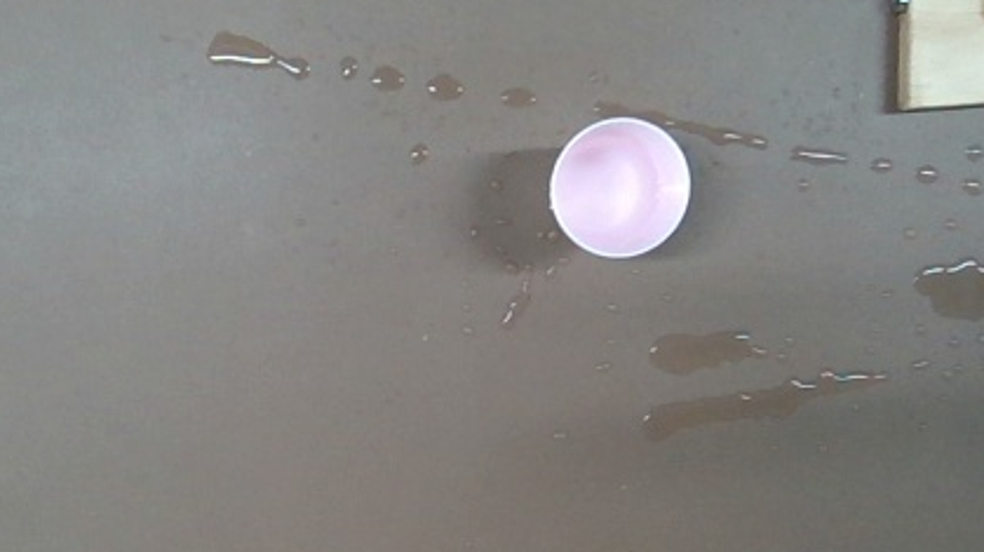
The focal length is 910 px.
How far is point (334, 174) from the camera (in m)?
0.588
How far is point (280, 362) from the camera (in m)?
0.614
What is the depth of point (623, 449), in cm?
62.1
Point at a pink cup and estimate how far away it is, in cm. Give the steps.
Position in the image: (621, 186)
Edge pixels: (550, 189), (691, 189)
Size in pixels = 691 − 550 = 141 px
Actual size ≈ 8.7 cm
Depth = focal length × actual size / size in pixels = 910 × 8.7 / 141 = 56.1 cm
